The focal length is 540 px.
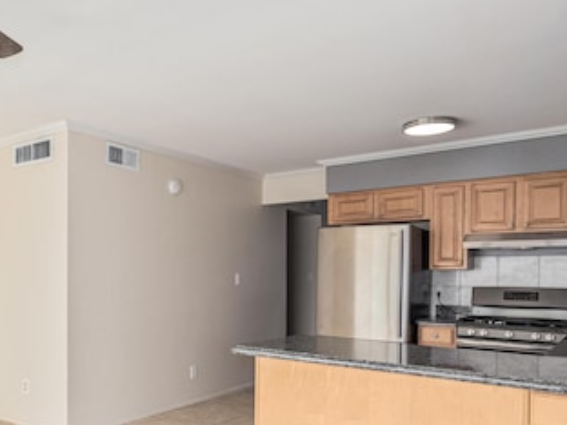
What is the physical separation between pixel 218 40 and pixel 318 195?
341 centimetres

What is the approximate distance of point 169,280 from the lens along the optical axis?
16.1 feet

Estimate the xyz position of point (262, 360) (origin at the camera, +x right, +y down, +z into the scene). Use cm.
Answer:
(-12, 80, 285)

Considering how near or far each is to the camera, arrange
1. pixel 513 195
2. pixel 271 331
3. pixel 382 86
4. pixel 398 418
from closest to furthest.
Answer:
1. pixel 398 418
2. pixel 382 86
3. pixel 513 195
4. pixel 271 331

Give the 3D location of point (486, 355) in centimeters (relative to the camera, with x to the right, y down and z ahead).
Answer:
(92, 68, 269)

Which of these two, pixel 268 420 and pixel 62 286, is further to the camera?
pixel 62 286

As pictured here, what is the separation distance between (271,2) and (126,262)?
2.78m

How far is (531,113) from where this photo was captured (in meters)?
4.23

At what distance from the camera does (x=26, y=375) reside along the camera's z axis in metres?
4.05

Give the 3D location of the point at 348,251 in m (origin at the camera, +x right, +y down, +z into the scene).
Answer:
(0.55, 0.37, 5.11)

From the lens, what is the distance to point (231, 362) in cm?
572

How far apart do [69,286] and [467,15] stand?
307 cm

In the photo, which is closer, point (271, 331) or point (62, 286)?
point (62, 286)

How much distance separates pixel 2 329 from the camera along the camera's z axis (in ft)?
13.9

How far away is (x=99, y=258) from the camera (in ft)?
13.7

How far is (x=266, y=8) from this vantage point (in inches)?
94.5

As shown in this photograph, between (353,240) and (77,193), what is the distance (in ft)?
8.21

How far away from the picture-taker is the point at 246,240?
19.8 ft

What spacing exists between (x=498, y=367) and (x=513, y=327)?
239 cm

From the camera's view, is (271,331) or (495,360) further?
(271,331)

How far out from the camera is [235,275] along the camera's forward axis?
5835 millimetres

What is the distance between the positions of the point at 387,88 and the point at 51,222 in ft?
8.54

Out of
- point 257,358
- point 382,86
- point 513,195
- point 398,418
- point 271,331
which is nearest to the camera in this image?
point 398,418
